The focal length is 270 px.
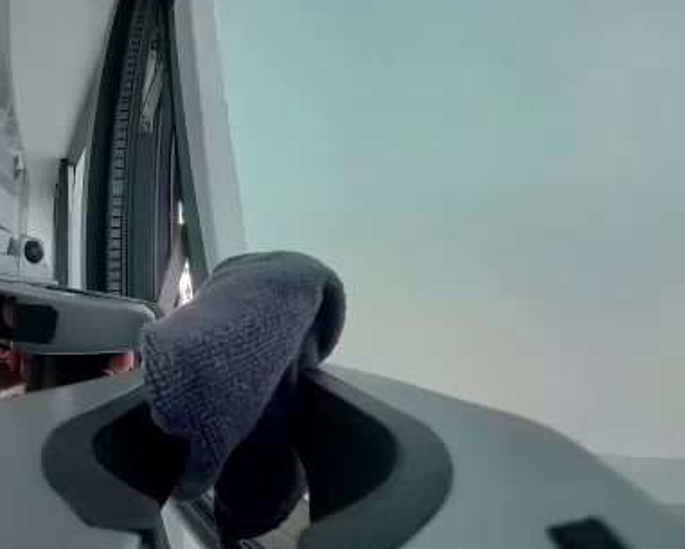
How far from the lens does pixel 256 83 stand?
11.35 inches

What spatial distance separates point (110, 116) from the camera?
248mm

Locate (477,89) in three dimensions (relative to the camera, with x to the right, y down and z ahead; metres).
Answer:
(0.119, -0.141, 0.193)

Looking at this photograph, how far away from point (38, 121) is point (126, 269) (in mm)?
1462

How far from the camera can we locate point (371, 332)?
298 mm

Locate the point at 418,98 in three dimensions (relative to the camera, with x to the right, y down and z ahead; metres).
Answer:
(0.075, -0.149, 0.217)

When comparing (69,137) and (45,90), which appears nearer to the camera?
(45,90)

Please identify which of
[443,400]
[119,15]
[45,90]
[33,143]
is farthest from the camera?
[33,143]

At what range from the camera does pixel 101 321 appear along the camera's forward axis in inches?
3.80

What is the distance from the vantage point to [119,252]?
281 millimetres

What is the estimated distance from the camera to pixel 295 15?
9.28 inches

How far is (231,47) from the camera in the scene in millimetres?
287

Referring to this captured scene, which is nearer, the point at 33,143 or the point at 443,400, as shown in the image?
the point at 443,400

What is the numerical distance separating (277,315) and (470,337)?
0.733ft

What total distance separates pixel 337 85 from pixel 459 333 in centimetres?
26.6

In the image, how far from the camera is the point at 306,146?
282mm

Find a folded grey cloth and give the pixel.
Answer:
[234, 353]

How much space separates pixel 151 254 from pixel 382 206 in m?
0.337
